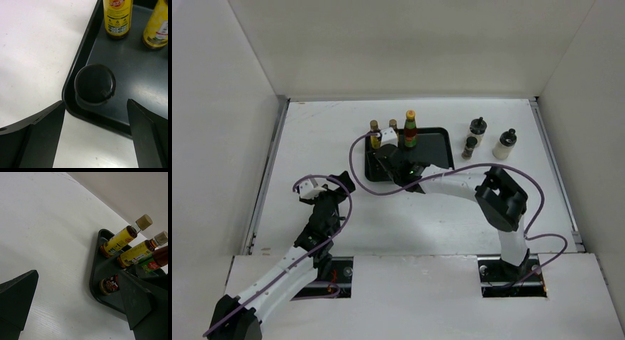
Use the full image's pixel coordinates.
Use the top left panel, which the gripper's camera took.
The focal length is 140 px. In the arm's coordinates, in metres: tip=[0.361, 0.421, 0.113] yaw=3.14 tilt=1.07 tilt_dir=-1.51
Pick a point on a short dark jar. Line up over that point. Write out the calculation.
Short dark jar: at (94, 84)
Where the gripper would land: (95, 103)
Gap right in the picture ≈ 0.001 m
Gap up in the picture ≈ 0.017 m
Picture right, in the arm's axes = (cos(yaw), sin(yaw)) = (cos(3.14), sin(3.14)) = (-1.000, 0.002)
Picture up, in the arm's axes = (-sin(yaw), cos(yaw)) = (-0.002, -1.000)
Move = gap right * picture right + gap up * picture up = 0.001 * (-1.000, 0.002) + 0.017 * (-0.002, -1.000) = (-0.001, -0.017) m
Goal = tip + move = (0.361, 0.421) + (-0.001, -0.017) = (0.360, 0.404) m
Distance to move = sqrt((-0.001)^2 + (-0.017)^2) = 0.017 m
Already lined up (within 0.02 m)? 0.017 < 0.02, so yes
